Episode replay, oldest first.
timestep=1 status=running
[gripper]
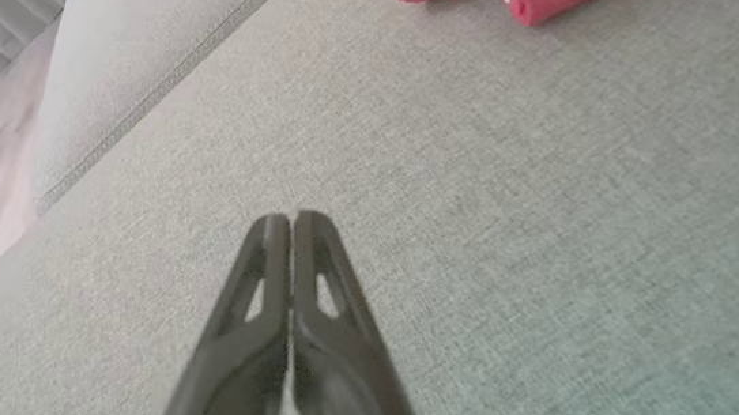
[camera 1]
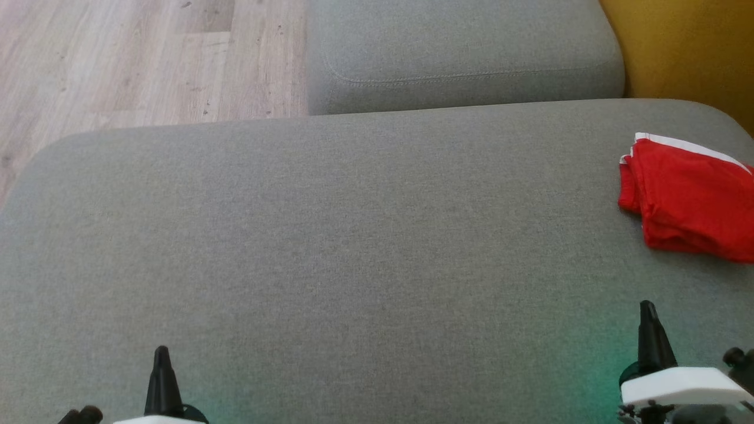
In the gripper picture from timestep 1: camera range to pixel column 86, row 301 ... 11.7 in
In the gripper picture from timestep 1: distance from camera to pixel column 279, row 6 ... 15.6 in
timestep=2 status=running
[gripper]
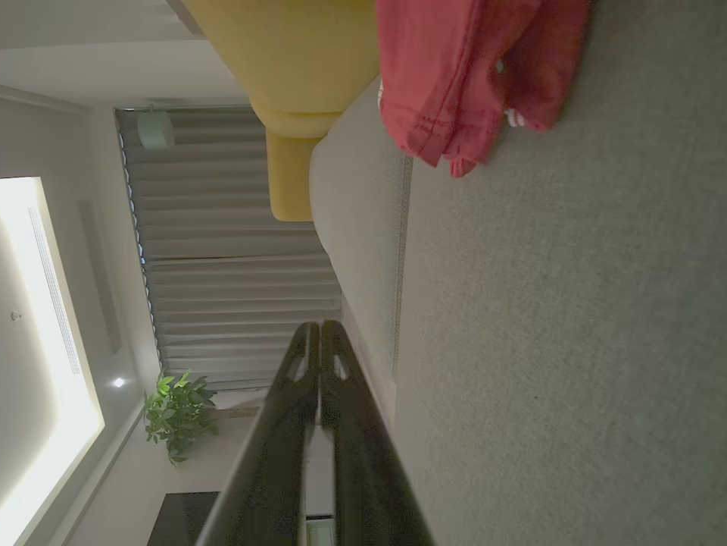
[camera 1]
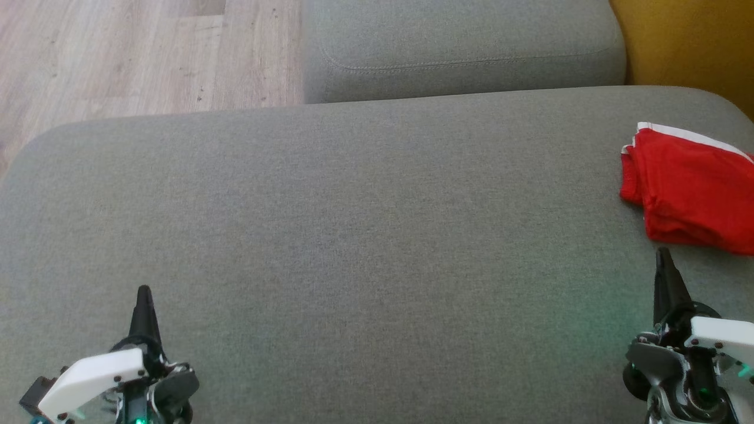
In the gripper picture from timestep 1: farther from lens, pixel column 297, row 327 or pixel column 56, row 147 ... pixel column 56, row 147
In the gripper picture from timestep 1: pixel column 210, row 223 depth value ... 10.8 in
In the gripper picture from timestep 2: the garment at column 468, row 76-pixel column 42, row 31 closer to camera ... the garment at column 468, row 76
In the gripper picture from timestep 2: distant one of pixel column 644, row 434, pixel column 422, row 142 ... pixel column 422, row 142
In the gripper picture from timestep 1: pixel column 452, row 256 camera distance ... 7.6 in
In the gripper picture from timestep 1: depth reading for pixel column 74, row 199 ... 15.9 in
